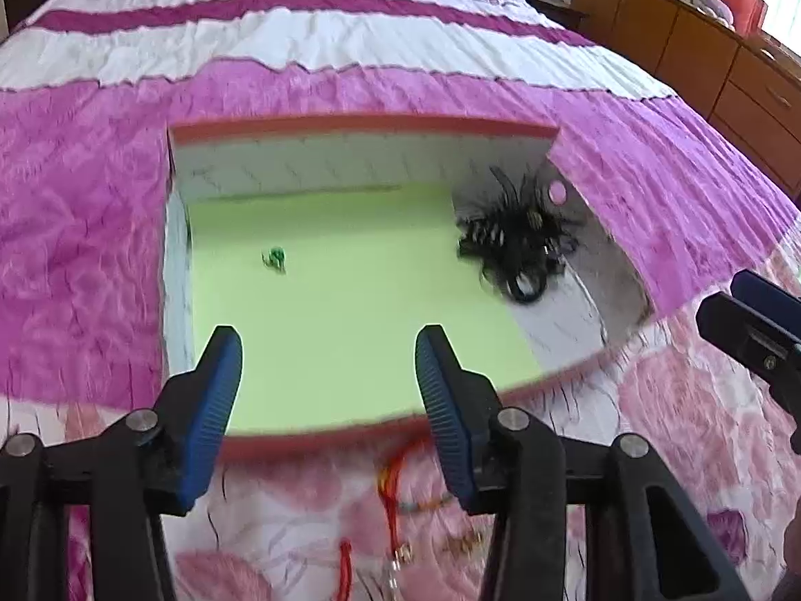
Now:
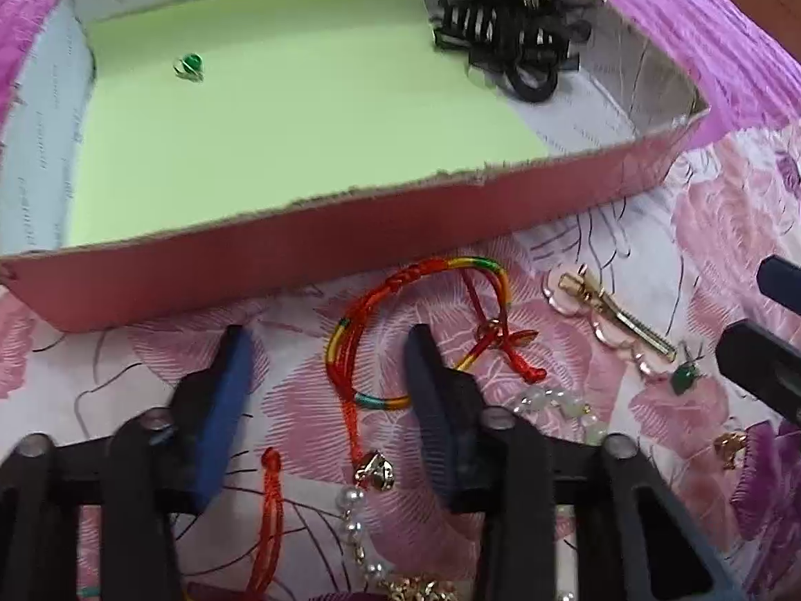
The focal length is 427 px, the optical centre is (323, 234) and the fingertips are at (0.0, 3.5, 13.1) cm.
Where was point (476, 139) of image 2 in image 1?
[481, 344]
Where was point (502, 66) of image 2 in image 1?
[506, 274]
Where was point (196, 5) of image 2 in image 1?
[280, 201]
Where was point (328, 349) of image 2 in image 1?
[380, 481]
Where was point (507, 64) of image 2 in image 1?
[510, 273]
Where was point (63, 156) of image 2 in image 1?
[181, 328]
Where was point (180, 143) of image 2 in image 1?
[274, 330]
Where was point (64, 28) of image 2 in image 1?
[175, 212]
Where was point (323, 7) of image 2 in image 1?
[376, 211]
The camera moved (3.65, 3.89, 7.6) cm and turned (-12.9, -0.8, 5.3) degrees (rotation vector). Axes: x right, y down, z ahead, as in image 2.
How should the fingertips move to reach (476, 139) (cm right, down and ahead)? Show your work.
Same point in image 1: (481, 344)
Lens distortion: too large to triangulate
Depth by eye ≈ 16.9 cm
Right of the camera ≈ 6.5 cm
Down from the camera ≈ -4.0 cm
From the fingertips = (right, down, depth) - fingertips = (6.5, -4.0, 16.9) - (0.0, 3.5, 13.1) = (6.5, -7.5, 3.8) cm
Would the fingertips close on that exact spot? no
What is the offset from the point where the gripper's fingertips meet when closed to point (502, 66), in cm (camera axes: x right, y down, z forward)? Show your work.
Same point in image 1: (506, 274)
Lens distortion: too large to triangulate
Depth by eye ≈ 18.3 cm
Right of the camera ≈ 8.7 cm
Down from the camera ≈ -8.2 cm
From the fingertips = (right, down, depth) - fingertips = (8.7, -8.2, 18.3) - (0.0, 3.5, 13.1) = (8.7, -11.7, 5.2) cm
Would the fingertips close on that exact spot? no
